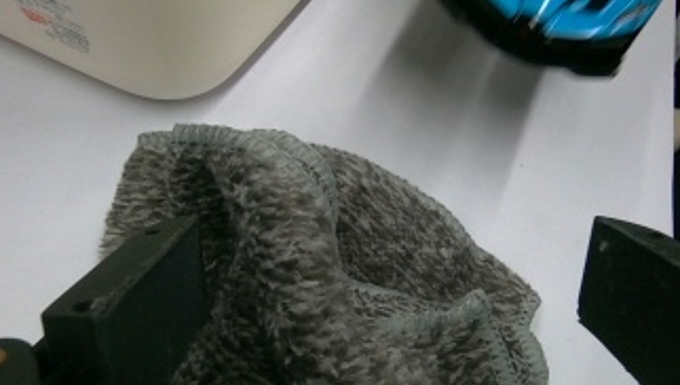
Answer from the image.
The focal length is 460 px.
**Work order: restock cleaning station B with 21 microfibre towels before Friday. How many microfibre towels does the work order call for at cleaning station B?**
21 towels

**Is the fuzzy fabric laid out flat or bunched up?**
It is bunched up, with loose folds.

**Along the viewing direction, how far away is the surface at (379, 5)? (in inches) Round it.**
about 9 inches

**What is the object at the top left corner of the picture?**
It is a flat, cream-coloured item with a rounded corner and some small print on it.

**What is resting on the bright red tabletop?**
The surface is actually white, not red, and a fuzzy cloth is among the things resting on it.

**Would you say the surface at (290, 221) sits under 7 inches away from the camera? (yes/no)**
yes

